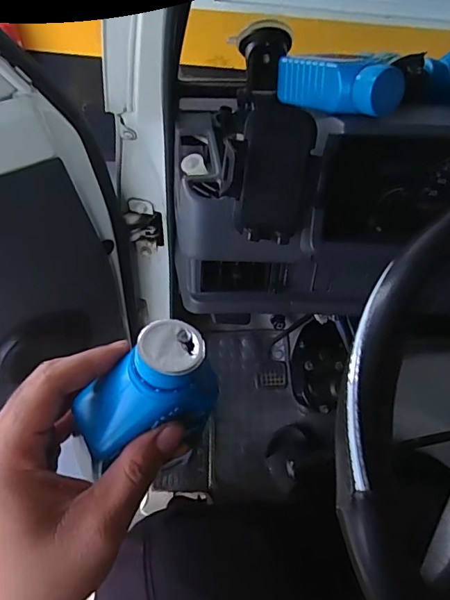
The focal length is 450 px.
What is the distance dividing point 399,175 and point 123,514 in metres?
0.447

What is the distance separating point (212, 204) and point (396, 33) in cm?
136.1

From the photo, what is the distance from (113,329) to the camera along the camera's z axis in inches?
34.11

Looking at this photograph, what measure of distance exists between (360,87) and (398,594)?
37.5 centimetres

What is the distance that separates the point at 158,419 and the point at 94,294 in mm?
632

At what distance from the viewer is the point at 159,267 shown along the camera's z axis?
829 mm

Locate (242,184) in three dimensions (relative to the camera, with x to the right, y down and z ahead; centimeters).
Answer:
(1.5, -10.4, 40.6)

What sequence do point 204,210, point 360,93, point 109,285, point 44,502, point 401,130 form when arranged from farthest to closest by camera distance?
1. point 109,285
2. point 401,130
3. point 204,210
4. point 360,93
5. point 44,502

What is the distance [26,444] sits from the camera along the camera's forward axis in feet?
0.699

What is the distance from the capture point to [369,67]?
38.5 centimetres

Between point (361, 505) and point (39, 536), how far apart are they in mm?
175

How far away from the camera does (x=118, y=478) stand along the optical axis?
22.4 centimetres

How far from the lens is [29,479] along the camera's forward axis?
0.210m

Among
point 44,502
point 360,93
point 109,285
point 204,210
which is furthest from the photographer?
point 109,285

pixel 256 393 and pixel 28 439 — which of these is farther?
pixel 256 393

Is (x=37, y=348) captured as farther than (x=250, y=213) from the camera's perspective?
Yes

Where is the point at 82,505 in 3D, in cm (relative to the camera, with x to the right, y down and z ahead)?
(-6.7, 9.8, 21.5)

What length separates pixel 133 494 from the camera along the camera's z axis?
22.2 centimetres

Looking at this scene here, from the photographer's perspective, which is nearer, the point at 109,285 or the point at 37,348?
the point at 37,348

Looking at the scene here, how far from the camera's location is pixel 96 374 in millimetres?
240

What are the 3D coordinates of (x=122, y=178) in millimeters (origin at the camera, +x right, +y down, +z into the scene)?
(-159, -188, 704)

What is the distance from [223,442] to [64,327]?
47.0cm

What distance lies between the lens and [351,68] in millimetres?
392
